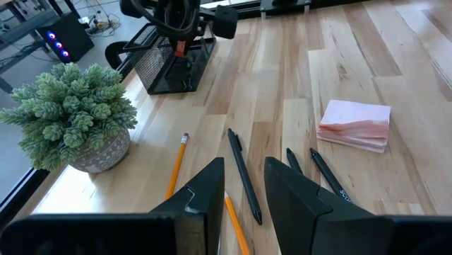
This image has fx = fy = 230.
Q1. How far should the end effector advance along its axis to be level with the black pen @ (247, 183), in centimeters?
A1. 13.5

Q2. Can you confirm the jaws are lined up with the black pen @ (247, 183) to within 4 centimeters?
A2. no

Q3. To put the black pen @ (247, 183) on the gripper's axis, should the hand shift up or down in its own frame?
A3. down

